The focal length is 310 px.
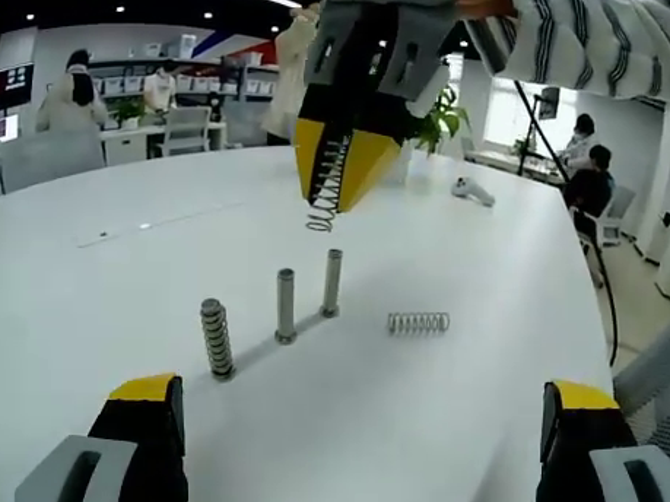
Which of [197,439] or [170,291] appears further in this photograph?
[170,291]

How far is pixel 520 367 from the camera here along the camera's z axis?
0.679 ft

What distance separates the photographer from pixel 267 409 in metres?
0.168

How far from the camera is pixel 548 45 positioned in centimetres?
15.3

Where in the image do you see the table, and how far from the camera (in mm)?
(532,229), 563 mm

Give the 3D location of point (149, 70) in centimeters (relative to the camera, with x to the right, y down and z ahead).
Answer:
(-359.5, -327.5, 428.6)

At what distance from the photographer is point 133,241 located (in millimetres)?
346

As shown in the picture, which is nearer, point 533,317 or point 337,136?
point 337,136

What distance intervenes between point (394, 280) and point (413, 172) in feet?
2.575

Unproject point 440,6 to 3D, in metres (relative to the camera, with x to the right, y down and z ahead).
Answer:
(0.052, -0.131, 0.119)

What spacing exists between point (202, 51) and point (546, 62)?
6558 mm

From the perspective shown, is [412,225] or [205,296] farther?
[412,225]

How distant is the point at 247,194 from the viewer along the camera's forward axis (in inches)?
22.62

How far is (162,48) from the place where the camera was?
14.097 ft

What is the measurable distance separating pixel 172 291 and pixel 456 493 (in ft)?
0.914

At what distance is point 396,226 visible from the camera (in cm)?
48.5

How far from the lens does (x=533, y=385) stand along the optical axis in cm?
18.6

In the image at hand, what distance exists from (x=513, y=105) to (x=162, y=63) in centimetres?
647.7
